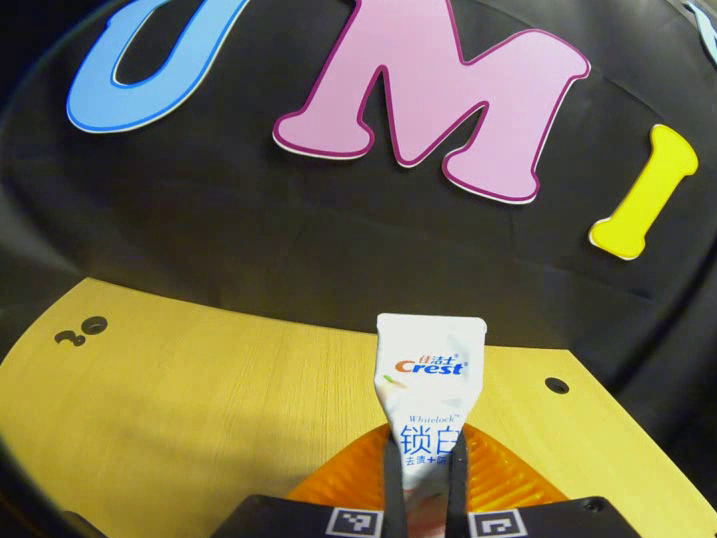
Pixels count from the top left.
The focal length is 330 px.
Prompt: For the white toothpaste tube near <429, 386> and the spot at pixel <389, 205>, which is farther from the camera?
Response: The spot at pixel <389, 205>.

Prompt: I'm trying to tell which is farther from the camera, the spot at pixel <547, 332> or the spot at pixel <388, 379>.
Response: The spot at pixel <547, 332>.

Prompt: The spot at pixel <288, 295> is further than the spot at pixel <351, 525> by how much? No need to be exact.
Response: Roughly 0.45 meters.

